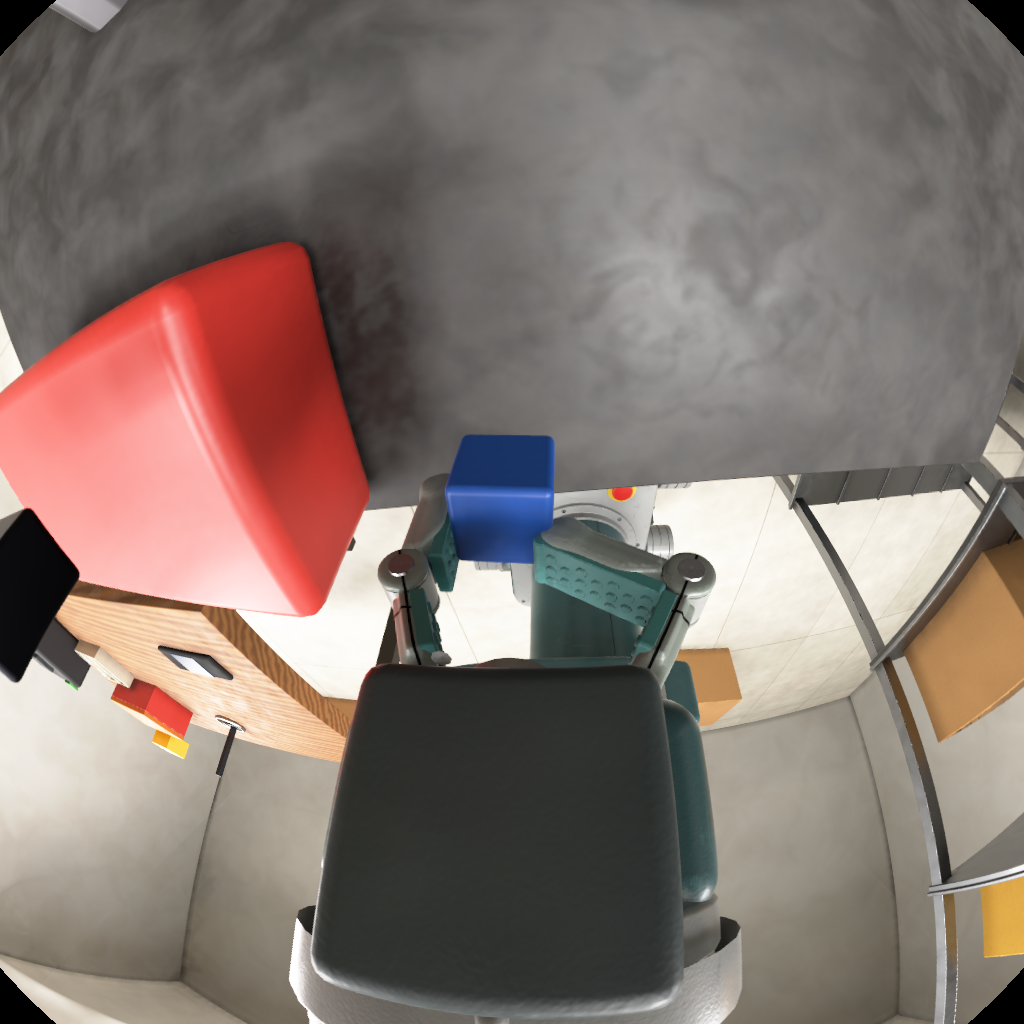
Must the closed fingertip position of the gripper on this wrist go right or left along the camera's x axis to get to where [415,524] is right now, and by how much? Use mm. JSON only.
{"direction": "left", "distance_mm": 31}

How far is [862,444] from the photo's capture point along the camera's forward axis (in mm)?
203

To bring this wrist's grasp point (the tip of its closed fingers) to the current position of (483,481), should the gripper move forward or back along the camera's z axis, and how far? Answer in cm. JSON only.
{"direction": "back", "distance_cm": 2.3}

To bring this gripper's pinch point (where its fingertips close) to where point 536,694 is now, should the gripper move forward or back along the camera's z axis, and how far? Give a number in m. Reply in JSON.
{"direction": "back", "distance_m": 0.083}

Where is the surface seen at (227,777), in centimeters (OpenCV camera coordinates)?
(-280.3, 261.6, 279.1)

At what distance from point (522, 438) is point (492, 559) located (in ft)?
0.11

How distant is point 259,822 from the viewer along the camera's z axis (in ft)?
8.11

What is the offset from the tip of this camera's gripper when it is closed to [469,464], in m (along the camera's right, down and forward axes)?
(-0.016, -0.011, -0.018)

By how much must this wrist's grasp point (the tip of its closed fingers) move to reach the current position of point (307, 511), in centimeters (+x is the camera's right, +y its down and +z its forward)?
(-9.5, 0.0, 4.6)

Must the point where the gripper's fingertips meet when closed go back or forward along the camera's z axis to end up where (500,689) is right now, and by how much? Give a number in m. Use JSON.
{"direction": "back", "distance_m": 0.083}

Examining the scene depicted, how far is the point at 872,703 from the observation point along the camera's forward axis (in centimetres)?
221.6

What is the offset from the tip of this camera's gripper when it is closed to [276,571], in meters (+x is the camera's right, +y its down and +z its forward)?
(-0.104, 0.025, 0.032)

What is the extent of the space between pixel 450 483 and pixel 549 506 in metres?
0.02

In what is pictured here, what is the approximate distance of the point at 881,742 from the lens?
198.3 centimetres

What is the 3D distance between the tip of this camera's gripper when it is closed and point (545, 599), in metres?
0.48

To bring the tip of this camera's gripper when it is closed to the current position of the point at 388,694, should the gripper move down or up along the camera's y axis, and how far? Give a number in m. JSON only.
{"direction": "down", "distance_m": 0.019}

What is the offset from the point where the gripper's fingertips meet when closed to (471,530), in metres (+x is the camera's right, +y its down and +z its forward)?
(-0.016, 0.005, -0.017)

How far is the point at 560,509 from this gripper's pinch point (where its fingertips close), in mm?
553

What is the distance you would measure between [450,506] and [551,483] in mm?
25

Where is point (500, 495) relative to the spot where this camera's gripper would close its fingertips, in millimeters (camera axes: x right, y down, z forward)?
(-8, -3, -25)
